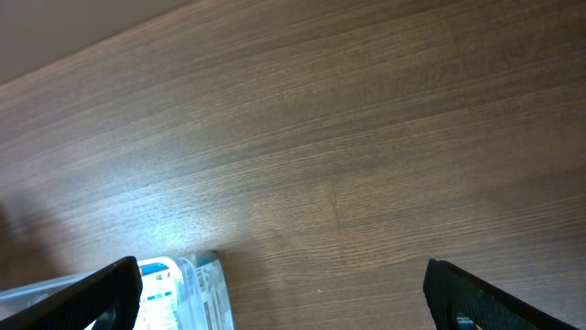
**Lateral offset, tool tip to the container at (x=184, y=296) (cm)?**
9.8 cm left.

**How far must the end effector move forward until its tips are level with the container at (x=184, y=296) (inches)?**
About 4.9 in.

